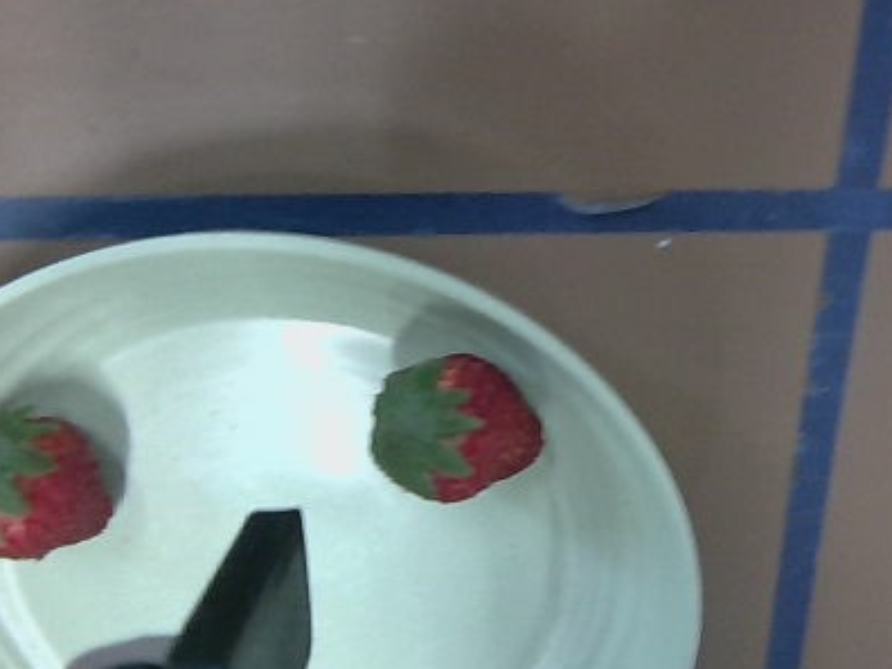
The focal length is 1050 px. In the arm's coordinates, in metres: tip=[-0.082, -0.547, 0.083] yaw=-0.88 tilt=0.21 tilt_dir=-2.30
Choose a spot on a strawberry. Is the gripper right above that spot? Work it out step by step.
Strawberry: at (453, 424)
Going straight down, the gripper lands at: (591, 299)
Offset right in the image ≈ -0.030 m
Offset up in the image ≈ -0.014 m
Image right, in the arm's axes = (cos(yaw), sin(yaw)) = (cos(-0.88), sin(-0.88)) = (0.637, -0.771)
Image up, in the arm's axes = (-sin(yaw), cos(yaw)) = (0.771, 0.637)
Move = offset right × image right + offset up × image up = -0.030 × (0.637, -0.771) + (-0.014) × (0.771, 0.637) = (-0.030, 0.014) m
New position = tip + move = (-0.082, -0.547) + (-0.030, 0.014) = (-0.112, -0.533) m
Distance to move = √((-0.030)² + 0.014²) = 0.033 m
Lined up (within 0.02 m)? 0.033 ≥ 0.02, so no
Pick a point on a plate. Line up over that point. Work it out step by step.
Plate: at (505, 636)
Going straight down, the gripper lands at: (591, 299)
Offset right in the image ≈ -0.023 m
Offset up in the image ≈ -0.092 m
Image right, in the arm's axes = (cos(yaw), sin(yaw)) = (cos(-0.88), sin(-0.88)) = (0.637, -0.771)
Image up, in the arm's axes = (-sin(yaw), cos(yaw)) = (0.771, 0.637)
Move = offset right × image right + offset up × image up = -0.023 × (0.637, -0.771) + (-0.092) × (0.771, 0.637) = (-0.086, -0.041) m
New position = tip + move = (-0.082, -0.547) + (-0.086, -0.041) = (-0.168, -0.588) m
Distance to move = √((-0.086)² + (-0.041)²) = 0.095 m
Lined up to begin with (within 0.02 m)? 0.095 ≥ 0.02, so no
